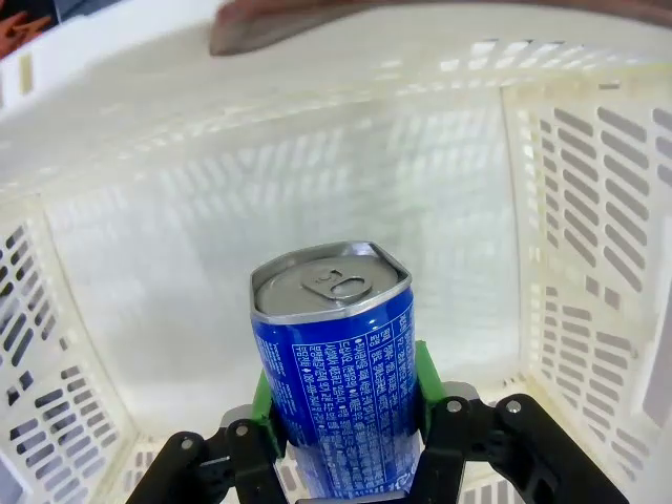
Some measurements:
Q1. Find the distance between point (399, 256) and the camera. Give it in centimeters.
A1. ~25.4cm

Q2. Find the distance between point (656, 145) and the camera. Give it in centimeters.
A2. ~11.1cm

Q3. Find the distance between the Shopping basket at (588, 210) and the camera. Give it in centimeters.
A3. ~17.3cm

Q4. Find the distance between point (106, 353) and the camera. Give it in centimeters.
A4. ~27.0cm

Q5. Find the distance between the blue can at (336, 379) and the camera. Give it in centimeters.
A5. ~10.6cm

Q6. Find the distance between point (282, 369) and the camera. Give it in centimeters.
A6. ~10.9cm

